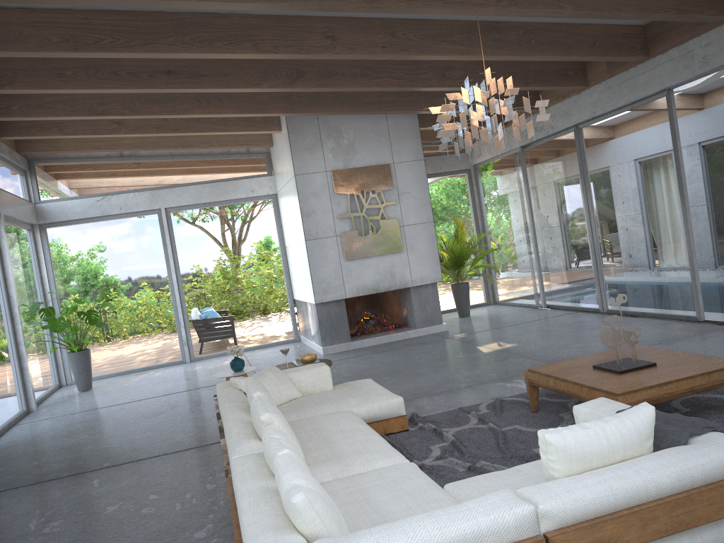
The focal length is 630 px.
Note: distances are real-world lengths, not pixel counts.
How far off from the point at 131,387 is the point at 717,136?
36.6 feet

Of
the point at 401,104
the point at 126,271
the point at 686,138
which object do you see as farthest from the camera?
the point at 686,138

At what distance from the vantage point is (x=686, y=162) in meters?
12.5

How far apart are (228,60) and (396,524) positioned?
629cm

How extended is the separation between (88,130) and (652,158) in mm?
7572

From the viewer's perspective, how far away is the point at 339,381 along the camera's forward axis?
718cm

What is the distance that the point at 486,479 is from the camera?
2899mm

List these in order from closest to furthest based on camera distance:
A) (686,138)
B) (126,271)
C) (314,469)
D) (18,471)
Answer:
1. (314,469)
2. (18,471)
3. (126,271)
4. (686,138)

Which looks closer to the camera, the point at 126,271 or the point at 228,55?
the point at 228,55

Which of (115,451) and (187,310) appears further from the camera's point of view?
(187,310)

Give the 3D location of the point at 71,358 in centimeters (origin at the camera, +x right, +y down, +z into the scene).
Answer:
(-429, 128, 927)

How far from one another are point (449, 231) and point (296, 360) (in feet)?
21.6

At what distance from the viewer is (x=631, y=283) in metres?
8.44

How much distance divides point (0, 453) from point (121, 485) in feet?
8.03

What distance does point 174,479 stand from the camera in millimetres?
4602

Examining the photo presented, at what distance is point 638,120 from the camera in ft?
25.7

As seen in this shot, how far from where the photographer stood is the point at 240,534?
2.46m

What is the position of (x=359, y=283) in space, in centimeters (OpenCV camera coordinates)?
(-4, 19, 942)

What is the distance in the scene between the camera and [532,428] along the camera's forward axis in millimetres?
4452

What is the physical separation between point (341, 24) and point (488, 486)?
4.99 meters

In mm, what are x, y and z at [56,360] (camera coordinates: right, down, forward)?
(-5004, 1463, 10259)

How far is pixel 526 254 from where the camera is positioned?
426 inches

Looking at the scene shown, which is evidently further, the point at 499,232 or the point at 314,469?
the point at 499,232
